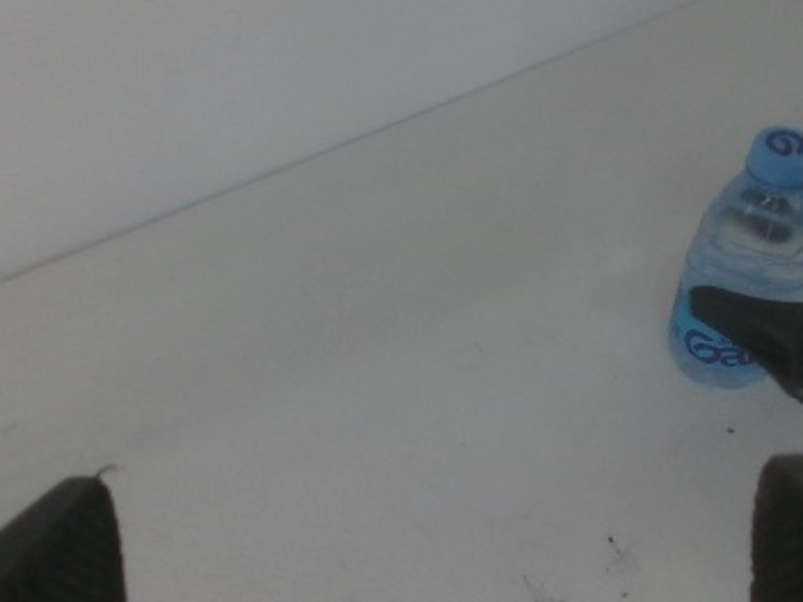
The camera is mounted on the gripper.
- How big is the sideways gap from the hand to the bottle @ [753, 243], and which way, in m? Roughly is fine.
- Maybe 0.17 metres to the right.
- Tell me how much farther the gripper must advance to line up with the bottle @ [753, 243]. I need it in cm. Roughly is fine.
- 38 centimetres or so.
